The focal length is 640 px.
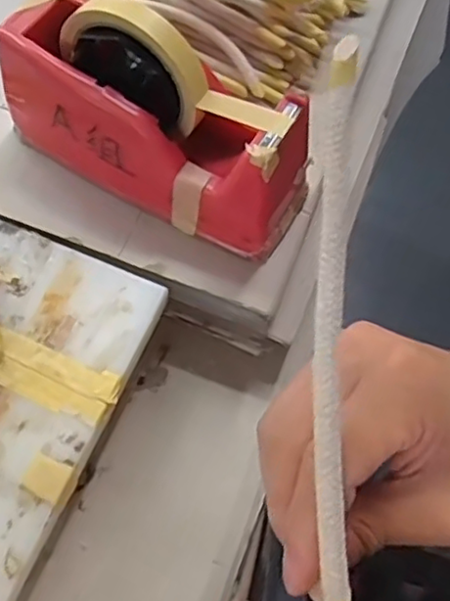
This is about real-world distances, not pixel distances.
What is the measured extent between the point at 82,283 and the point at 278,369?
14.4 cm

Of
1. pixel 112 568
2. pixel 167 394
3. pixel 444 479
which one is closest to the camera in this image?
pixel 444 479

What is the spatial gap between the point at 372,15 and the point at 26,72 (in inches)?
11.49

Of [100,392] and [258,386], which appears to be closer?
[100,392]

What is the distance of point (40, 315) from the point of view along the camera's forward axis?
0.389 metres

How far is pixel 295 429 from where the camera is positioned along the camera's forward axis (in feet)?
0.828

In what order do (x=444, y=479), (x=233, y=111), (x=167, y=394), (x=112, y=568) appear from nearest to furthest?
(x=444, y=479) → (x=233, y=111) → (x=112, y=568) → (x=167, y=394)

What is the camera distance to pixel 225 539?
0.407 meters

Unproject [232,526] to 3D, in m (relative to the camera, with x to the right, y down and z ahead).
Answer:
(0.003, 0.134, 0.411)

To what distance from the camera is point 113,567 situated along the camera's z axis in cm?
39.4

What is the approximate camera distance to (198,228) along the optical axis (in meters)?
0.408

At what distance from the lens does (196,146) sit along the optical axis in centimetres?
41.5

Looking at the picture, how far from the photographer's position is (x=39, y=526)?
344 mm

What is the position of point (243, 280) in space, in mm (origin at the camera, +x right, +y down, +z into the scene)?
(10, -14, 408)

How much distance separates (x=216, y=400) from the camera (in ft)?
1.445

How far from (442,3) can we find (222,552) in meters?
0.698

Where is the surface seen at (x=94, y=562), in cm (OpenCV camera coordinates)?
(-7.8, 15.1, 39.4)

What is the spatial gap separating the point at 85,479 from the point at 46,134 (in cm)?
22.4

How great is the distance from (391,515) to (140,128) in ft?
0.763

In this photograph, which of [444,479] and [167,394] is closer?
[444,479]

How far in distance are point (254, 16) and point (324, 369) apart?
1.038 ft

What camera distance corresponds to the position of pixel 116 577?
0.392 metres

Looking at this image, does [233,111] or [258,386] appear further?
[258,386]
